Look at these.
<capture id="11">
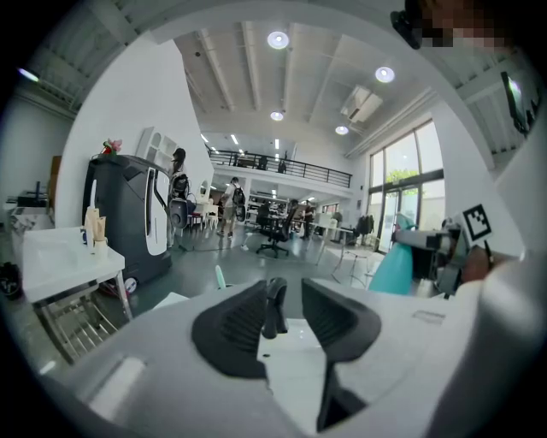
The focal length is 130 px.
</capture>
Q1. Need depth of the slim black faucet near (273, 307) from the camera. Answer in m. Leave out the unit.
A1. 0.27

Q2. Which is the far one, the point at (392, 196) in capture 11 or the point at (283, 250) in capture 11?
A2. point at (392, 196) in capture 11

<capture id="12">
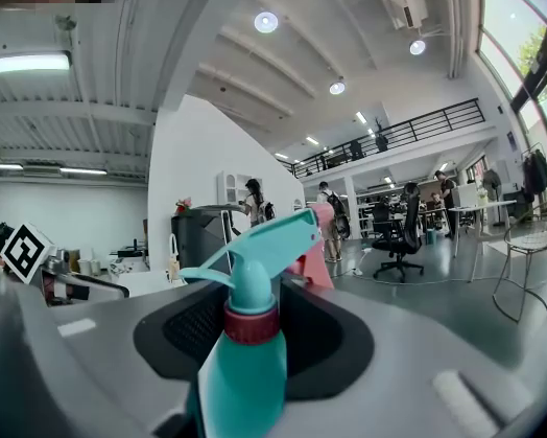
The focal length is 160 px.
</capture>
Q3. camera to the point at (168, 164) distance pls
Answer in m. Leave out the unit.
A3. 1.42

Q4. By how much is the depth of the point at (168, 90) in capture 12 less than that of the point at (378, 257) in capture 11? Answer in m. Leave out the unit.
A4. 2.06

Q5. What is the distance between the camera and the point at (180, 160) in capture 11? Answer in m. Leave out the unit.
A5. 1.62

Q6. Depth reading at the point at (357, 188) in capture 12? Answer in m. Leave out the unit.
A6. 6.16

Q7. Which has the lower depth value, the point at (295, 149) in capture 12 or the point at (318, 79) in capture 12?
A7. point at (318, 79) in capture 12

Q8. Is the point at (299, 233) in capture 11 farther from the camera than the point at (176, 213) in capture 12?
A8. Yep

